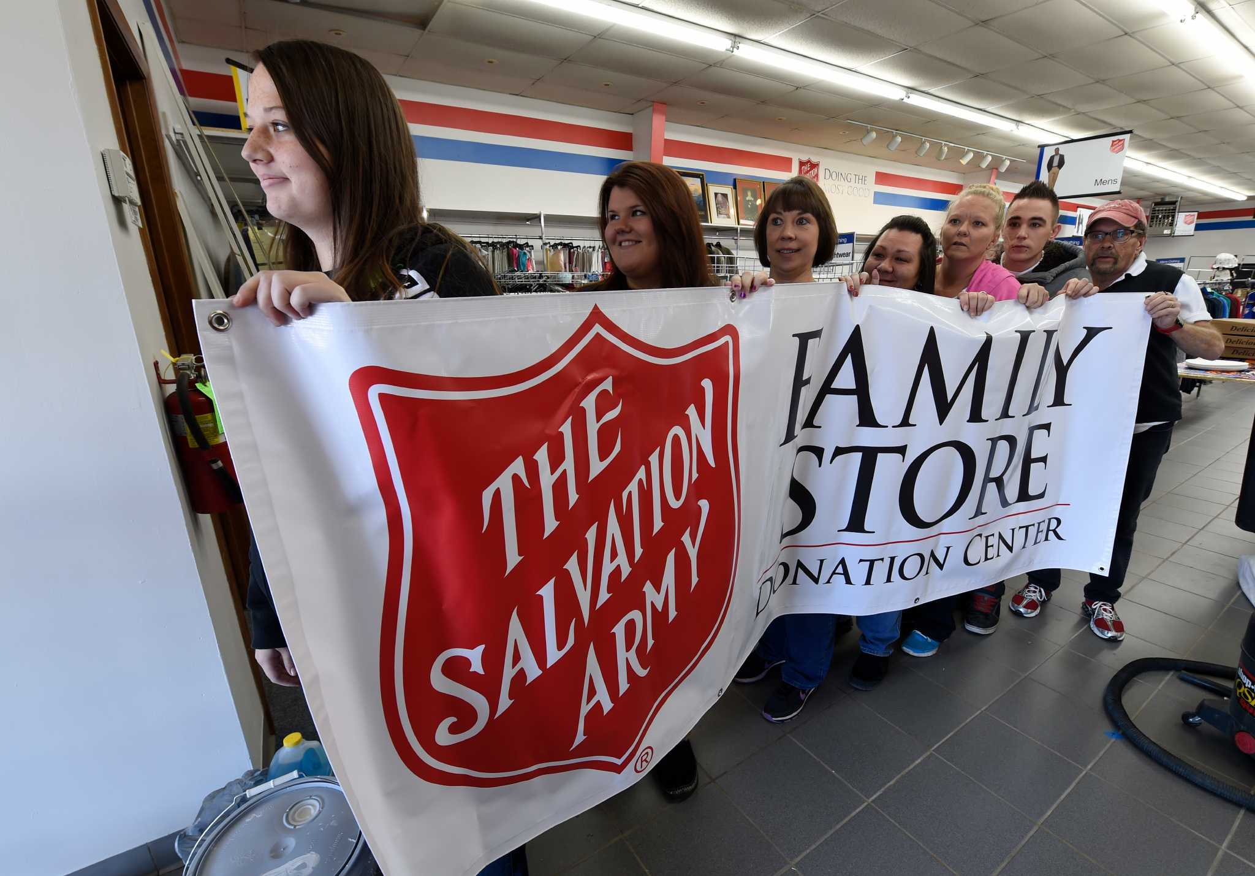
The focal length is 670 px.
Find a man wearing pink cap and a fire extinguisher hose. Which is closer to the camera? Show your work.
Man wearing pink cap: at (1154, 396), depth ≈ 270.3 cm
Fire extinguisher hose: at (202, 439), depth ≈ 176.4 cm
Comparison: 176.4 < 270.3
Closer to the camera: fire extinguisher hose
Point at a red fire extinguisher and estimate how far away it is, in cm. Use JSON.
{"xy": [200, 441], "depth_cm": 176.6}
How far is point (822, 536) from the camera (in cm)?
212.4
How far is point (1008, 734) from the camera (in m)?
2.442
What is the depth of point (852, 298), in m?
1.957
